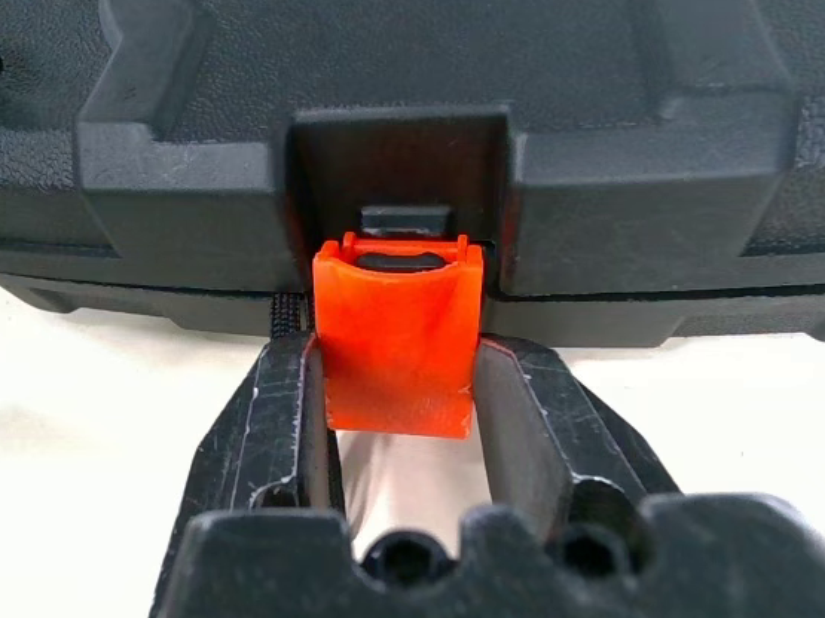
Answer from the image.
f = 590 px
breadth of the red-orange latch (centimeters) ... 2.7
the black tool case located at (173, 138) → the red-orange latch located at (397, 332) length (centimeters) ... 4.8
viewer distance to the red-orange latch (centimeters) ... 9.9
